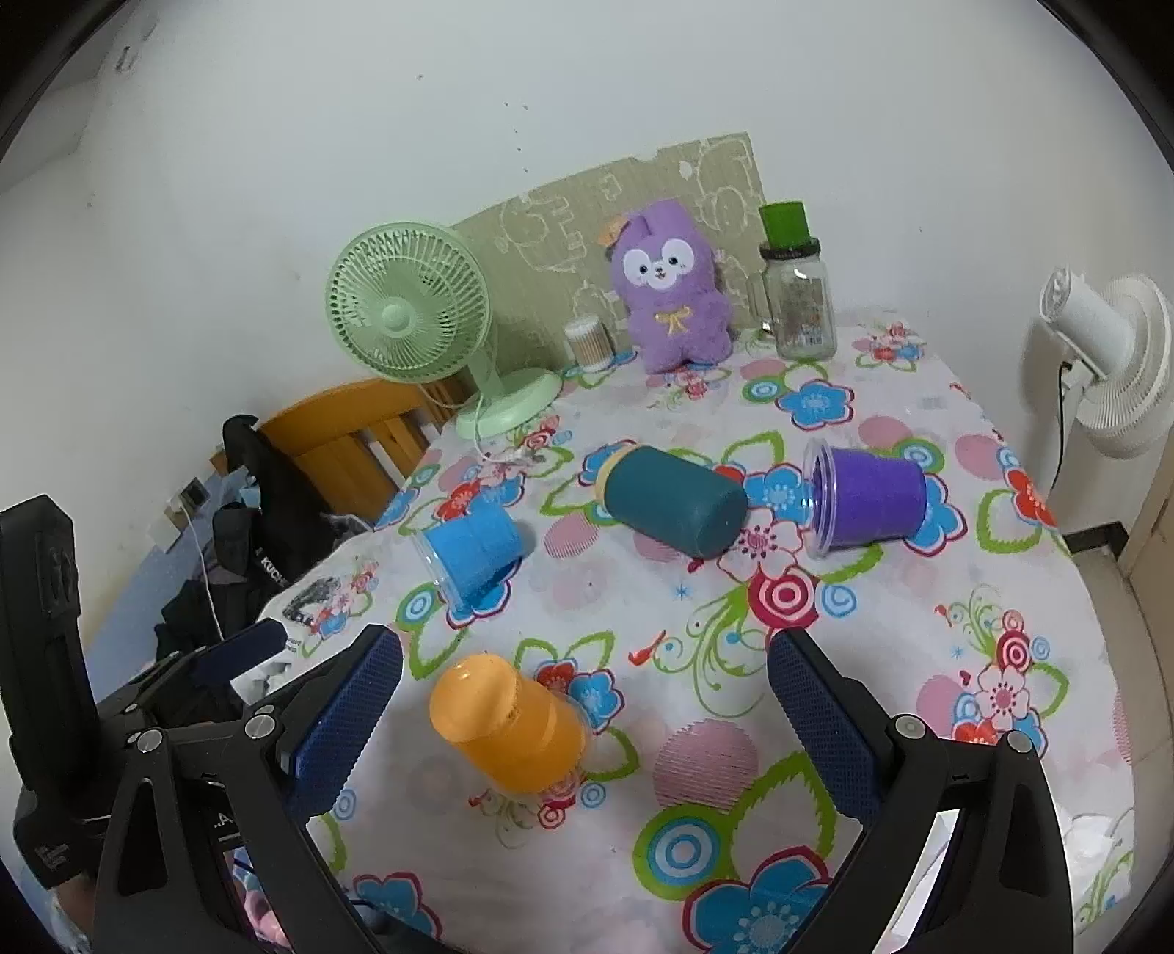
Which of the blue plastic cup at (470, 551) or the orange cup at (511, 726) would a wiper moving upward from the image's bottom border reach sooner?
=> The orange cup
If a tool sweeps the orange cup at (511, 726) leftward in the camera image, does the orange cup at (511, 726) get closer to the purple plastic cup at (866, 498)?
=> No
If the picture loses rows of pixels from its top, does the purple plastic cup at (866, 498) outlast the green desk fan at (409, 312)?
=> Yes
If I put my fingers on the right side of the orange cup at (511, 726), from the camera's view, are they between the orange cup at (511, 726) and the purple plastic cup at (866, 498)?
=> Yes
A robot must reject the incorrect claim about distance to the camera. Which does it reject: the green desk fan at (409, 312) is nearer or the orange cup at (511, 726) is nearer?
=> The green desk fan is nearer
If the image is read out row by row starting from the top, is the blue plastic cup at (470, 551) reached after the orange cup at (511, 726)?
=> No
